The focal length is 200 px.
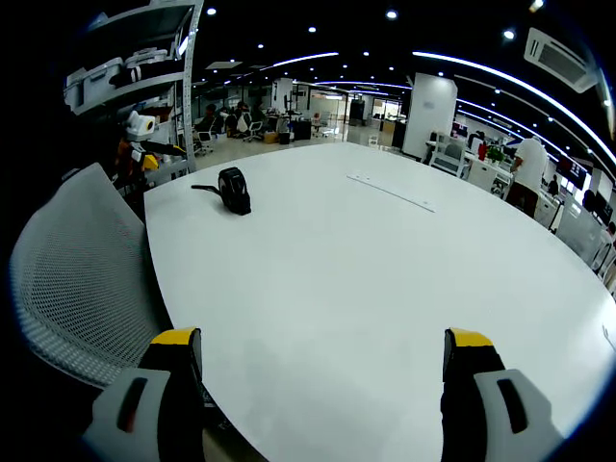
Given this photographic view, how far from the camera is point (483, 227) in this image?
1.503ft

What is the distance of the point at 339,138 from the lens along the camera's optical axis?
4.901 m

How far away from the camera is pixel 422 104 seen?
4.096m

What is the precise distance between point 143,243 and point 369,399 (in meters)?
0.486

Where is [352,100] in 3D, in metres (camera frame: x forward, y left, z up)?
(5.412, -1.211, 4.334)

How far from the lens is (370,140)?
5.061 m

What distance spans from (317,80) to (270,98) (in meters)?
1.782

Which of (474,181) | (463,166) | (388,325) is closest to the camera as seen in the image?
(388,325)

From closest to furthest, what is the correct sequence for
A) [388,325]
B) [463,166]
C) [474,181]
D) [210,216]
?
[388,325], [210,216], [463,166], [474,181]

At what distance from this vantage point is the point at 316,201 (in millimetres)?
483

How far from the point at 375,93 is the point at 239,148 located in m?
4.706

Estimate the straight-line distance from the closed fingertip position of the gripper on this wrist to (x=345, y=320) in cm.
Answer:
11.8

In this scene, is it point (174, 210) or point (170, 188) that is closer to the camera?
point (174, 210)

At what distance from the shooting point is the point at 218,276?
0.272 metres

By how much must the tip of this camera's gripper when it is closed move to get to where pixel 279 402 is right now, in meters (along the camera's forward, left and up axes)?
(0.019, 0.038, -0.097)

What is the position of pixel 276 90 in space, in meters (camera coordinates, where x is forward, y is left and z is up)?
(5.148, 1.195, 4.553)

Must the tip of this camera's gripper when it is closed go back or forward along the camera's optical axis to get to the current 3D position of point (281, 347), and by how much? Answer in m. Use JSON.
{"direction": "forward", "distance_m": 0.071}

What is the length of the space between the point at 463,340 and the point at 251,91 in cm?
731.3

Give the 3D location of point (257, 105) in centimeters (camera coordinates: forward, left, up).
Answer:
(487.6, 166.2, 379.1)

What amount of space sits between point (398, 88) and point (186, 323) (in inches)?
281.60

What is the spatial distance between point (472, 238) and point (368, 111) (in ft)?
22.097

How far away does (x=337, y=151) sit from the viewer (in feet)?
3.170

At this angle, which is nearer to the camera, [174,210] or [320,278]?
[320,278]

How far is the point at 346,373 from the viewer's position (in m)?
0.175

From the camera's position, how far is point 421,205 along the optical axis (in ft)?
1.707

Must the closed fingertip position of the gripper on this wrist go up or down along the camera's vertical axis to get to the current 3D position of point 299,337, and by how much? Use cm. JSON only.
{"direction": "down", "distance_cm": 5.2}

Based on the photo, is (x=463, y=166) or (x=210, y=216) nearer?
(x=210, y=216)
